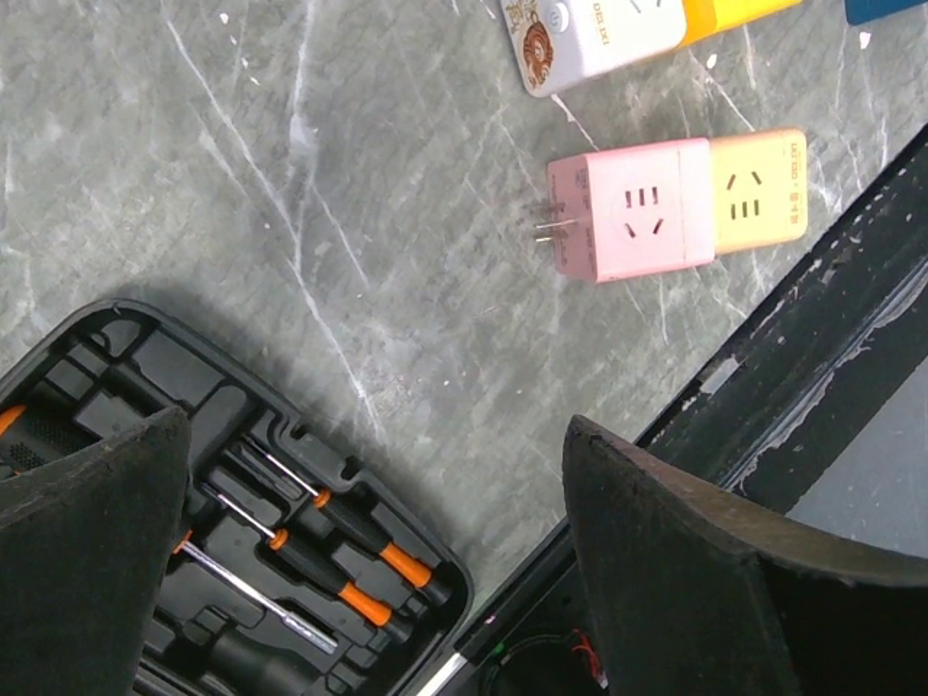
Question: If the yellow cube plug at [759, 160] were exchanged with the white plug at [576, 36], would the yellow cube plug at [759, 160] have to travel leftward in the camera's view?
Answer: yes

Question: Seen by the camera, which item is not farther right, the yellow cube plug at [759, 160] or the white plug at [576, 36]?
Answer: the white plug

Question: If the image is revealed gradually from the bottom up, which of the yellow cube plug at [759, 160] or the white plug at [576, 36] appears first?
Answer: the yellow cube plug

